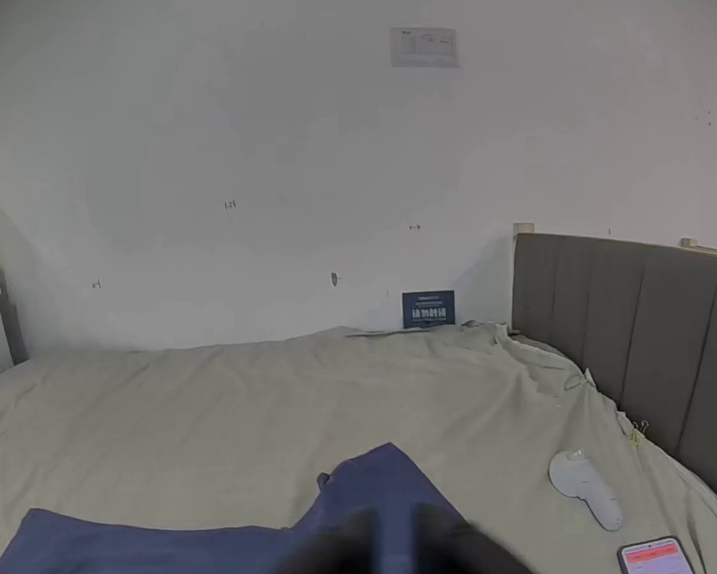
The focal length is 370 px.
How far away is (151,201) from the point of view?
1.196 metres

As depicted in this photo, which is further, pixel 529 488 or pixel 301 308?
pixel 301 308

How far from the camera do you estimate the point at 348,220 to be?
3.885 ft

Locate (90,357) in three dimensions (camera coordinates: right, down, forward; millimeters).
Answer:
(-1029, 215, 1145)

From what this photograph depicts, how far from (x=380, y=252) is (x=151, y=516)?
3.216 ft

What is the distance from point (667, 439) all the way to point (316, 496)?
49.6cm

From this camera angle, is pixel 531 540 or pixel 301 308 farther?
pixel 301 308

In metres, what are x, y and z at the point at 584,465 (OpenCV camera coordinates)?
(0.277, 0.212, 0.351)

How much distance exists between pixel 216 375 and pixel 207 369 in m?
0.064

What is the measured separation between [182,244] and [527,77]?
1328 mm

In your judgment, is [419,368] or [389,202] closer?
[419,368]

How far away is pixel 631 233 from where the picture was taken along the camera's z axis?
1128mm

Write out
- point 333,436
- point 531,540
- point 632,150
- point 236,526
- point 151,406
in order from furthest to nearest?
point 632,150, point 151,406, point 333,436, point 236,526, point 531,540

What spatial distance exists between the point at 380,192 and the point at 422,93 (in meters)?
0.370

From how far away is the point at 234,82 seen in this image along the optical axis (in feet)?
3.688

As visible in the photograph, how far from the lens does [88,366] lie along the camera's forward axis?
40.65 inches

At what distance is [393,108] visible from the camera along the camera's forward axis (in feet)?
3.690

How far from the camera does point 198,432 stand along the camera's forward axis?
0.591 metres

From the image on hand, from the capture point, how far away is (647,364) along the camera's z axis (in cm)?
42.0

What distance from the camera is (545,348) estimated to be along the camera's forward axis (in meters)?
0.748

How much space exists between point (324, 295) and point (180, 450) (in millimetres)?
750

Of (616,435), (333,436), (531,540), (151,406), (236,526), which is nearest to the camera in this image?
(531,540)

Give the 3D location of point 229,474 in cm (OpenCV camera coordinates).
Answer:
(-19.9, 26.6, 47.1)
